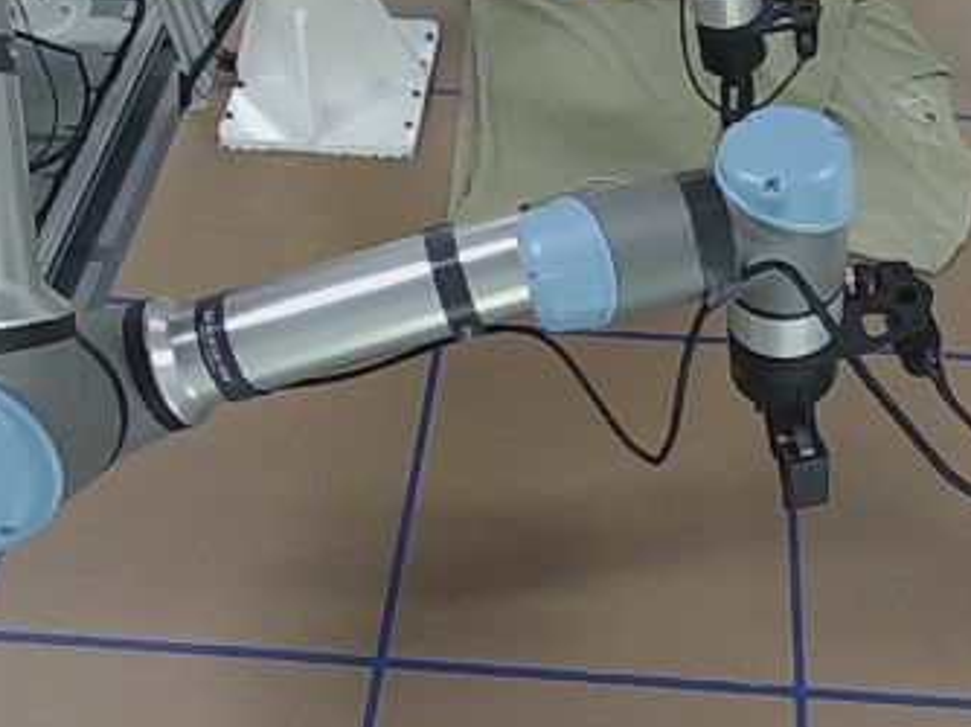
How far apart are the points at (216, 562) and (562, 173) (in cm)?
64.0
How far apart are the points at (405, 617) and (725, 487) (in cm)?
35.4
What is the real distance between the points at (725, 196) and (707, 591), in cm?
57.1
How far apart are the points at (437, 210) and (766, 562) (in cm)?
61.1
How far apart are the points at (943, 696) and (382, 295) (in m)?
0.659
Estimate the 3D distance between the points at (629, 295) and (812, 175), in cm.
11.9
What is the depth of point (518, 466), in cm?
114.9
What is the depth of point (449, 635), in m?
1.041
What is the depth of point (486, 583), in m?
1.072
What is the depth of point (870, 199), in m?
1.366
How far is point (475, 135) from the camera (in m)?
1.436
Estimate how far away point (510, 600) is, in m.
1.061
